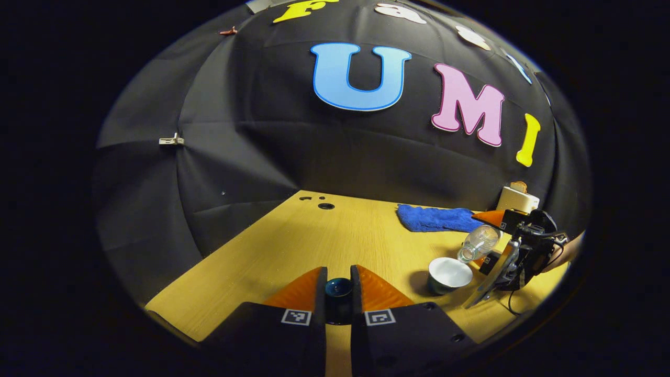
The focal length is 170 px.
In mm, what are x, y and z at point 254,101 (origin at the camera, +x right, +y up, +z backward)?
(-292, 371, -471)

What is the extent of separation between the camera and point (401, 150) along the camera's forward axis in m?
0.510

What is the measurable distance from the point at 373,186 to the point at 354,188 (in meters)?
0.073

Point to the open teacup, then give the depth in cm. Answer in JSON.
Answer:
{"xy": [449, 274], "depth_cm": 19.1}

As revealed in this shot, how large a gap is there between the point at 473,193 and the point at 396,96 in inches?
21.02

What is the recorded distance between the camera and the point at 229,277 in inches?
7.36

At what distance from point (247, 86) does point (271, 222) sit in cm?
55.6

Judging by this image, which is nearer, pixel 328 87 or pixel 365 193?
pixel 328 87

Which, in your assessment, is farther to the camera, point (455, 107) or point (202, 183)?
point (202, 183)

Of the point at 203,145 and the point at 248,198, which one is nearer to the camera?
the point at 203,145

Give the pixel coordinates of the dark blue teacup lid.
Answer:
[338,289]

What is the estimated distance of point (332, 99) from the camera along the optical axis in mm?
448

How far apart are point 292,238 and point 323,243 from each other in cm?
6.8

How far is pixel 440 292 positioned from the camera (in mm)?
174

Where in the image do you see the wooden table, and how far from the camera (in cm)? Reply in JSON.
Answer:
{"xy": [293, 240], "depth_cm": 33.2}

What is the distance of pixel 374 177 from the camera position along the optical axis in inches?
22.86

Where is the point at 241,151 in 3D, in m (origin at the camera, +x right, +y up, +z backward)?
(-0.356, 0.178, -0.544)

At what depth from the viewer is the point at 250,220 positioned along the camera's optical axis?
64.5 cm

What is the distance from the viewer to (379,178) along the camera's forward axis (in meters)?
0.580

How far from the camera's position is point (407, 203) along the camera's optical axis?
0.617 m

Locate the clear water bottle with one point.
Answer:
(475, 243)

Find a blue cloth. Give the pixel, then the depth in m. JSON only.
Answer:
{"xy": [434, 217], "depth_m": 0.439}
